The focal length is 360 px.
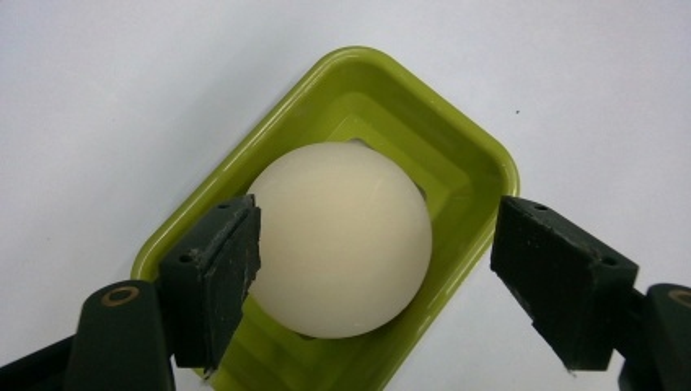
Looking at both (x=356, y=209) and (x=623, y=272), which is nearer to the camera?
(x=623, y=272)

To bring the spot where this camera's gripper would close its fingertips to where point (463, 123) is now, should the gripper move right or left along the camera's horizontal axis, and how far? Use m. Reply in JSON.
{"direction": "right", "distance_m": 0.035}

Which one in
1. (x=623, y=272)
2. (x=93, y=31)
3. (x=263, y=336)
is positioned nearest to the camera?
(x=623, y=272)

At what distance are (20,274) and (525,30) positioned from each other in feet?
0.872

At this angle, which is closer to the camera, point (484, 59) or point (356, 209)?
point (356, 209)

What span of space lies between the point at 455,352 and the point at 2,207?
0.673ft

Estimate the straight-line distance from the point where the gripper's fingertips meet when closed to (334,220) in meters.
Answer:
0.013

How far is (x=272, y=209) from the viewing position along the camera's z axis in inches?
4.63

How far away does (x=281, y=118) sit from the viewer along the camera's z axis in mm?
131

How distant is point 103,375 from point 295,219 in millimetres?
71

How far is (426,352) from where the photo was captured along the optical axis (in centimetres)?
15.2

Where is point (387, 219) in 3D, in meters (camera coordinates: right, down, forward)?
(0.014, 0.008, 0.118)

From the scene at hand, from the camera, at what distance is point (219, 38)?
0.172 m

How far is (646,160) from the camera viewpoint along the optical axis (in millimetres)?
179

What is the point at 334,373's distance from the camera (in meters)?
0.134

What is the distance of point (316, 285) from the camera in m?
0.113

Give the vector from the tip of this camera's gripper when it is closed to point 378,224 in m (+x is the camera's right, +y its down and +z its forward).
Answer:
(0.001, 0.002, 0.003)

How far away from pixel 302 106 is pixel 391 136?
44mm

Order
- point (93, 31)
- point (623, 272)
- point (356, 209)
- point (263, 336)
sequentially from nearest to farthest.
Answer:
point (623, 272) → point (356, 209) → point (263, 336) → point (93, 31)

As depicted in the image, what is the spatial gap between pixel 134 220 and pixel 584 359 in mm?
165

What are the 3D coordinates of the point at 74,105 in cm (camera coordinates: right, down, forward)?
(-12.5, -4.2, 16.1)

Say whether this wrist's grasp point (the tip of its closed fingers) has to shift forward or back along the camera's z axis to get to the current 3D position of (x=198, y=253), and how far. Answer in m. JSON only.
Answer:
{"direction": "back", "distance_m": 0.045}

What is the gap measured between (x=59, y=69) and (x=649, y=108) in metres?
0.295

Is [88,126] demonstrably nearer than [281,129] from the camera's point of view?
No

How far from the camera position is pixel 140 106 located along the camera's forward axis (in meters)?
0.163

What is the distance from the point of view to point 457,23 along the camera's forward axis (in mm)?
185

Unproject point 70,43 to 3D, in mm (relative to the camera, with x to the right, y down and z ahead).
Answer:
(-130, -73, 167)
